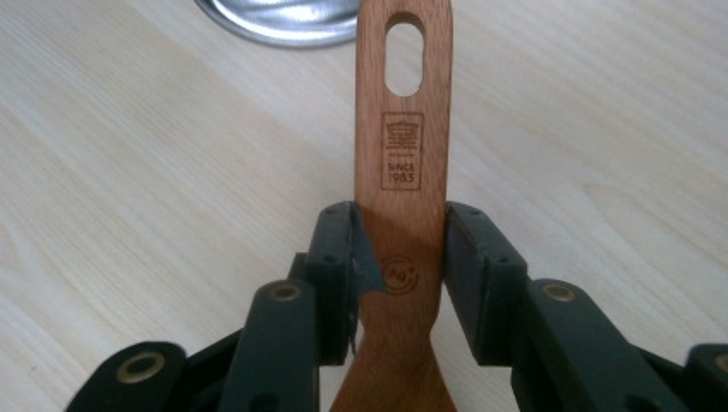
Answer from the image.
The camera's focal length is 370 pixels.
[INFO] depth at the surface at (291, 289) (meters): 0.071
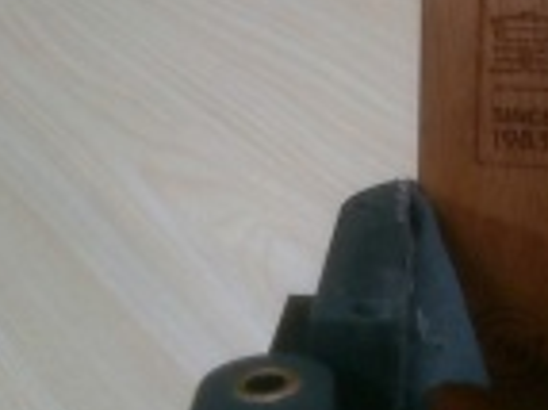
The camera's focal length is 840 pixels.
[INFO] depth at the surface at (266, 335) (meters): 0.361
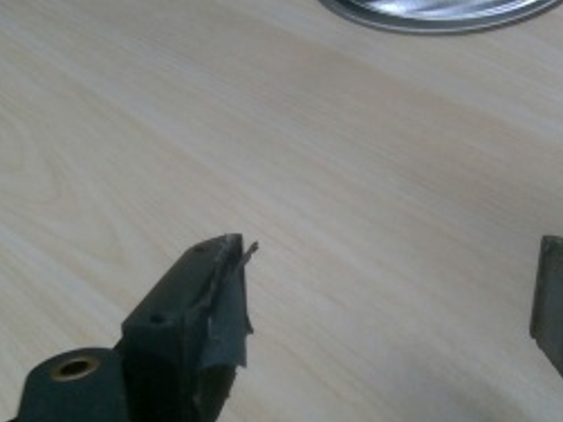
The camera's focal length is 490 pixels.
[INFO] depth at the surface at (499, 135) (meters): 0.174
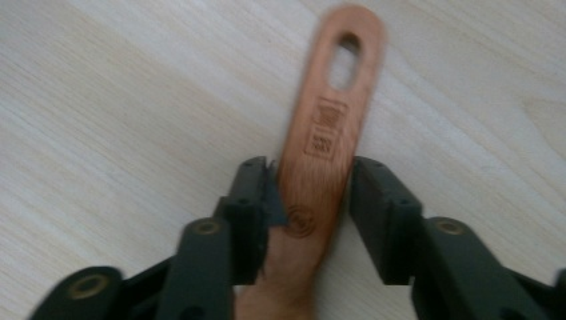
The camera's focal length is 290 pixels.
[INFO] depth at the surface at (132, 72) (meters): 0.114
